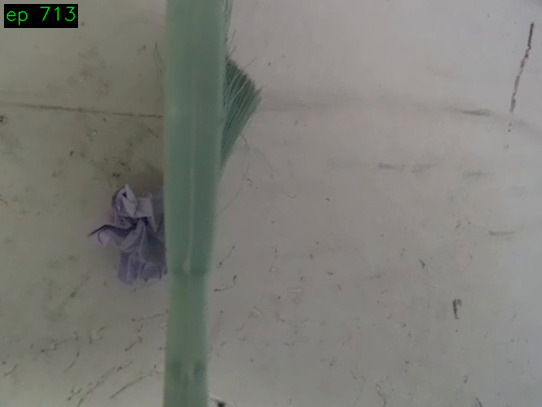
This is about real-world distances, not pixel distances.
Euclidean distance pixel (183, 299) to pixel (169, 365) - 0.011 m
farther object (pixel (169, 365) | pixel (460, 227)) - pixel (460, 227)
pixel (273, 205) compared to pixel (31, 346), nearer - pixel (31, 346)
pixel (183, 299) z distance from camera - 0.082 m
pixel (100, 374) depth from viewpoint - 0.161 m
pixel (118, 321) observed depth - 0.165 m
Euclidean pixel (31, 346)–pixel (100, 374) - 0.027 m
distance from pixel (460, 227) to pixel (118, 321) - 0.213 m
